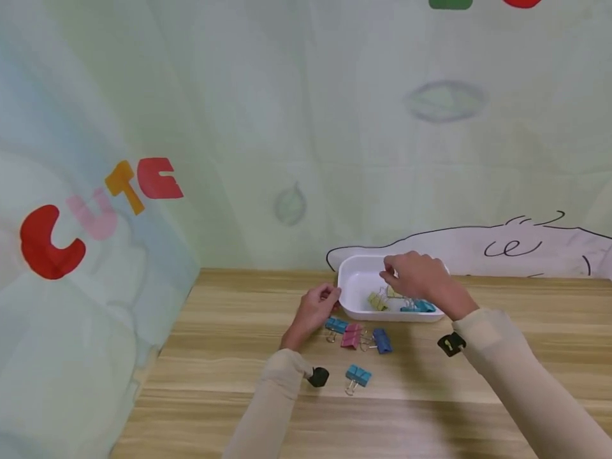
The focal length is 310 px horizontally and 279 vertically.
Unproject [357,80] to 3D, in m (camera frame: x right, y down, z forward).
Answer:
(0.071, -0.228, 0.425)

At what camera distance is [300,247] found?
71.4cm

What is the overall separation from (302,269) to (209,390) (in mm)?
322

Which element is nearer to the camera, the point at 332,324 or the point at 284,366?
the point at 284,366

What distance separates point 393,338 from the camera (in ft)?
2.047

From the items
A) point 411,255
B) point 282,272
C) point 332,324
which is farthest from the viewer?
point 282,272

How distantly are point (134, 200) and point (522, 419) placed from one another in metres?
0.659

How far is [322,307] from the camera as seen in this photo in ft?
1.914

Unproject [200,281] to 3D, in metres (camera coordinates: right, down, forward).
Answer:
(-0.247, 0.137, 0.770)

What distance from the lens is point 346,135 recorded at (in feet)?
1.613

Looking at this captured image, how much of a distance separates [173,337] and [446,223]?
0.620 m

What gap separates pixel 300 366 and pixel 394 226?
345 millimetres

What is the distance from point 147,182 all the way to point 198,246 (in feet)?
0.645

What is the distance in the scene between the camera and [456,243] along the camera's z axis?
2.159 feet

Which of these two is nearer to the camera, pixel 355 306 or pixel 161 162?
pixel 161 162

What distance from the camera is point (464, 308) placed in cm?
41.0

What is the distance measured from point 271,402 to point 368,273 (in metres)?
0.351

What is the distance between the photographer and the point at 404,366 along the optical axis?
1.913 feet

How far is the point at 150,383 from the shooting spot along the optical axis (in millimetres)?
618

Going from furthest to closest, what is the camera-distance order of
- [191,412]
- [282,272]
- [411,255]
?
[282,272] → [191,412] → [411,255]

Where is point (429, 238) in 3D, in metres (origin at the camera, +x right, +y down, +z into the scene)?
(0.271, 0.022, 0.658)

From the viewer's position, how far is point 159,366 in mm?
636
